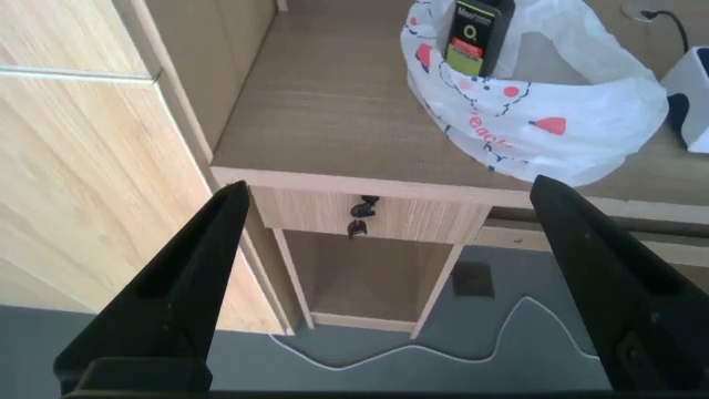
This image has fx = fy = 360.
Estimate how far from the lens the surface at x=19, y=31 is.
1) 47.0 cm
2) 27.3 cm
2
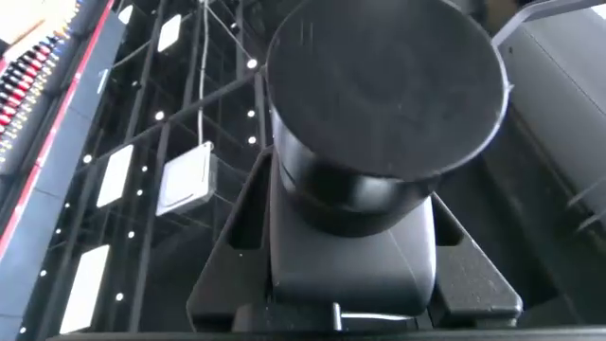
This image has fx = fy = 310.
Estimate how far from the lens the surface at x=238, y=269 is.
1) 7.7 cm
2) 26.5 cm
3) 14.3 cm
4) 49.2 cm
1
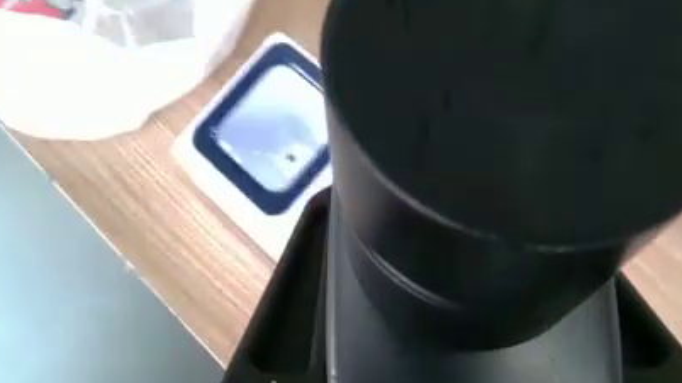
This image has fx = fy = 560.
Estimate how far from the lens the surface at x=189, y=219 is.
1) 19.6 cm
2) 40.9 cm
2
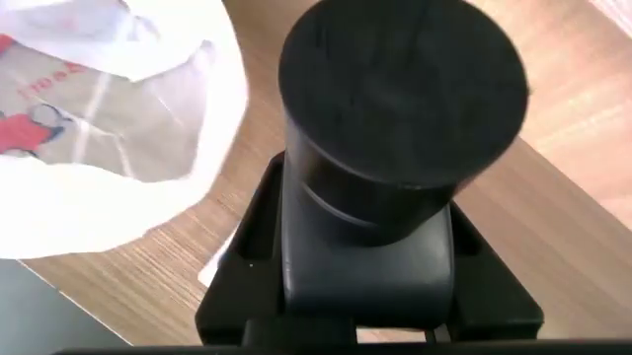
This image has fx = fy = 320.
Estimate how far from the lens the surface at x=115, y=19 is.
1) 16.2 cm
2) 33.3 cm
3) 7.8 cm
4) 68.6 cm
2
